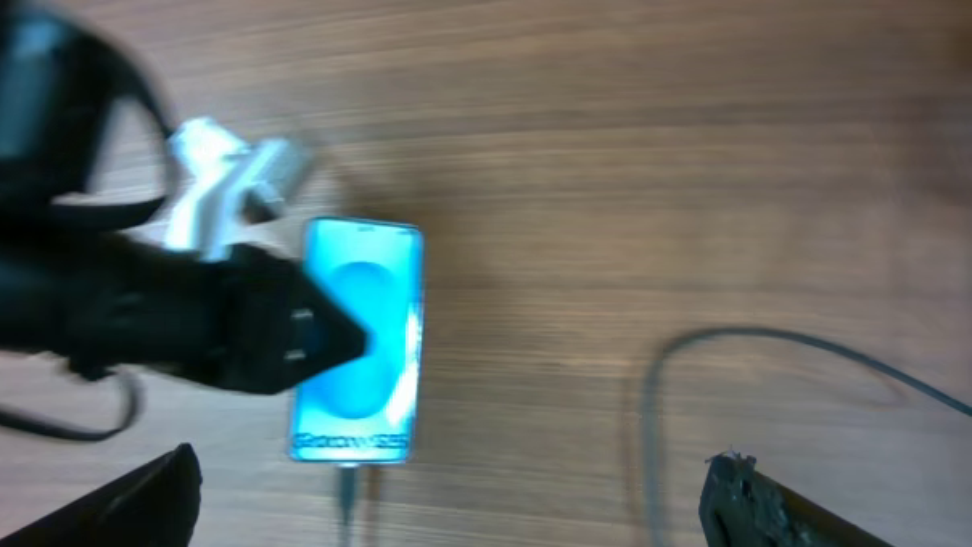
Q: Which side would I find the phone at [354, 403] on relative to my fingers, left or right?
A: Pretty sure it's left.
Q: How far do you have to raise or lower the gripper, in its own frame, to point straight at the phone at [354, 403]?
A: It's 11.8 centimeters down.
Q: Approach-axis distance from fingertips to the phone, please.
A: 18.0 centimeters.
